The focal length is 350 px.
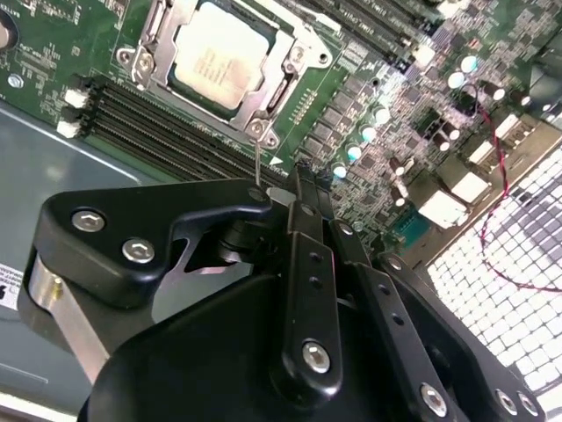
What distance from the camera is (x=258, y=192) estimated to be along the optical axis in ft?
0.379

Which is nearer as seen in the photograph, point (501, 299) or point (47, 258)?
point (47, 258)

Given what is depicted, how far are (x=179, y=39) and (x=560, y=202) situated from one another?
0.199 meters

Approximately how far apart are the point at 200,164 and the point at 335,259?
0.455 ft

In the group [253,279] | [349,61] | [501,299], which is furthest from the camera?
[349,61]

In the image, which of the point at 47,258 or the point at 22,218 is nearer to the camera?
the point at 47,258

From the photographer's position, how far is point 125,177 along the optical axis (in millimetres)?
219

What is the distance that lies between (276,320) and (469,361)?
5.1cm

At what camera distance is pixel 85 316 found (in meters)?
0.066

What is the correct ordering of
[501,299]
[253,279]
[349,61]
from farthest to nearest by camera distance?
[349,61]
[501,299]
[253,279]

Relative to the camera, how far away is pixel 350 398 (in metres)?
0.065

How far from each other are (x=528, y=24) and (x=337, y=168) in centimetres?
12.0

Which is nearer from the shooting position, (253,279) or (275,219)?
(253,279)

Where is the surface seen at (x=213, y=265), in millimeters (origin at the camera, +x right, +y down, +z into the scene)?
(-20, 17, 108)

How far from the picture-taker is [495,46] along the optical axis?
0.591 ft

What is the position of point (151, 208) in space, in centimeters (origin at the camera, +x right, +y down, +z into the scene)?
(-3.1, 0.0, 8.5)

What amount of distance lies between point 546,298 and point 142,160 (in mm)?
223

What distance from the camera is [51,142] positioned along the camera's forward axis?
20.8cm

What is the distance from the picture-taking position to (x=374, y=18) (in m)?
0.174

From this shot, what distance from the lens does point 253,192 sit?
0.113 m

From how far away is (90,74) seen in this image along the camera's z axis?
0.648 feet

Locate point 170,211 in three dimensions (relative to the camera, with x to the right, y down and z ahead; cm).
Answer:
(-2.7, 0.1, 8.7)

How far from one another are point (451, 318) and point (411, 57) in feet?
0.423
